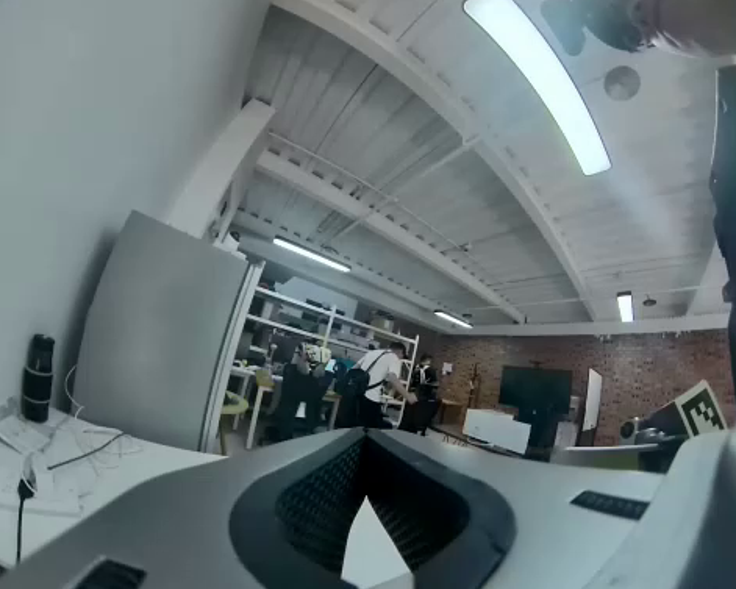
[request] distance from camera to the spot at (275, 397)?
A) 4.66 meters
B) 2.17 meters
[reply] B) 2.17 meters
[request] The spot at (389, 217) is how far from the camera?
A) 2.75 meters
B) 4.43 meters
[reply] A) 2.75 meters
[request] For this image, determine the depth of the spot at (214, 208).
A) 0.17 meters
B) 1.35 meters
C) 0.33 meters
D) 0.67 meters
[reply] B) 1.35 meters
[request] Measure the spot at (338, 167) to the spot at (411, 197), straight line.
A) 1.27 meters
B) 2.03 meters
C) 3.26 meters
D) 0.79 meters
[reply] D) 0.79 meters
